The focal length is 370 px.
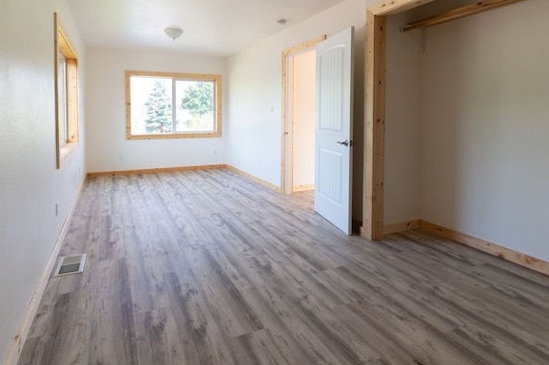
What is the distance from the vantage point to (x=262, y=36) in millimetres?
6251

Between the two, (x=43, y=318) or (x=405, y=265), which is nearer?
(x=43, y=318)

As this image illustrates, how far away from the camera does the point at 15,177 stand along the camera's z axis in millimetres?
1964

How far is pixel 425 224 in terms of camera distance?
13.6ft

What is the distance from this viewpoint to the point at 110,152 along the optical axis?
762 cm

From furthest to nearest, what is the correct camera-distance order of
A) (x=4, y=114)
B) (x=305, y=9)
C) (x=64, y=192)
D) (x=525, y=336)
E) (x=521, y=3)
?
(x=305, y=9), (x=64, y=192), (x=521, y=3), (x=525, y=336), (x=4, y=114)

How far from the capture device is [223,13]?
15.8 feet

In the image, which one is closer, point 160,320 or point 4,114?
point 4,114

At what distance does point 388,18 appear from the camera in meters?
3.82

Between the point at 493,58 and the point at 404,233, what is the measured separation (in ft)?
6.16

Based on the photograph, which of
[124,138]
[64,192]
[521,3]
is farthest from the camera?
[124,138]

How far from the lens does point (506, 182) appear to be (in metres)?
3.33

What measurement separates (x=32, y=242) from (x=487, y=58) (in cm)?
397

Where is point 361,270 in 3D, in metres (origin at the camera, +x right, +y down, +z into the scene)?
(0.71, 0.72, 3.03)

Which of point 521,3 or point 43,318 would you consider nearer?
point 43,318

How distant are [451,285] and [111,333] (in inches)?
92.9

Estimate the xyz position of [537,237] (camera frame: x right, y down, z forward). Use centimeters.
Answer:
(215, 45, 309)

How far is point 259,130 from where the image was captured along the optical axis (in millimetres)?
6948

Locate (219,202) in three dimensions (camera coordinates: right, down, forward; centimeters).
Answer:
(-81, 30, 533)

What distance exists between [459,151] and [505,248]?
3.31 ft

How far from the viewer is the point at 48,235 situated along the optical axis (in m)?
2.91

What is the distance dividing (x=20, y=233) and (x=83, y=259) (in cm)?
122

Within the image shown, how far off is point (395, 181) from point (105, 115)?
608 cm
